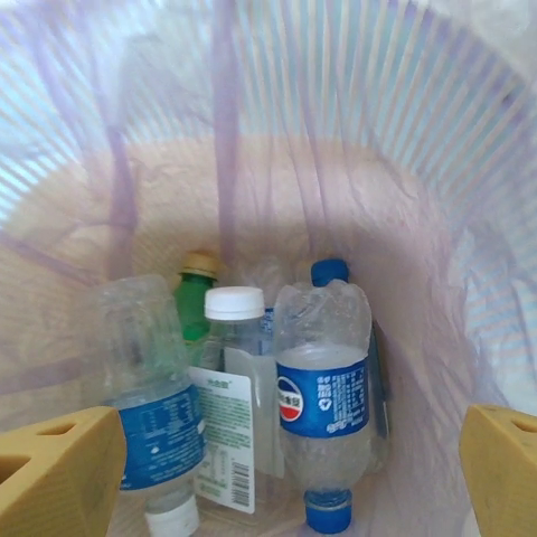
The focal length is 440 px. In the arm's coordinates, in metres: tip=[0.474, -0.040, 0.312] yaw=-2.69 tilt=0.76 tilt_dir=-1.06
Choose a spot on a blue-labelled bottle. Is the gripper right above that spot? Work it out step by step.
Blue-labelled bottle: pixel (322, 323)
Going straight down, the gripper lands at: (309, 413)
Offset right in the picture ≈ 0.009 m
Offset up in the picture ≈ 0.052 m
Picture right, in the arm's axes = (cos(yaw), sin(yaw)) = (cos(-2.69), sin(-2.69)) = (-0.900, -0.436)
Picture up, in the arm's axes = (-sin(yaw), cos(yaw)) = (0.436, -0.900)
Move = offset right × picture right + offset up × picture up = 0.009 × (-0.900, -0.436) + 0.052 × (0.436, -0.900) = (0.015, -0.051) m
Goal = tip + move = (0.474, -0.040) + (0.015, -0.051) = (0.489, -0.091) m
Length of the move = √(0.015² + (-0.051)²) = 0.053 m
Lined up (within 0.02 m)? 0.053 ≥ 0.02, so no
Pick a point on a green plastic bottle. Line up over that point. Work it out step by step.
Green plastic bottle: pixel (200, 269)
Going straight down, the gripper lands at: (309, 413)
Offset right in the picture ≈ -0.090 m
Offset up in the picture ≈ 0.114 m
Picture right, in the arm's axes = (cos(yaw), sin(yaw)) = (cos(-2.69), sin(-2.69)) = (-0.900, -0.436)
Picture up, in the arm's axes = (-sin(yaw), cos(yaw)) = (0.436, -0.900)
Move = offset right × picture right + offset up × picture up = -0.090 × (-0.900, -0.436) + 0.114 × (0.436, -0.900) = (0.131, -0.063) m
Goal = tip + move = (0.474, -0.040) + (0.131, -0.063) = (0.605, -0.103) m
Length of the move = √(0.131² + (-0.063)²) = 0.145 m
Already lined up (within 0.02 m)? 0.145 ≥ 0.02, so no
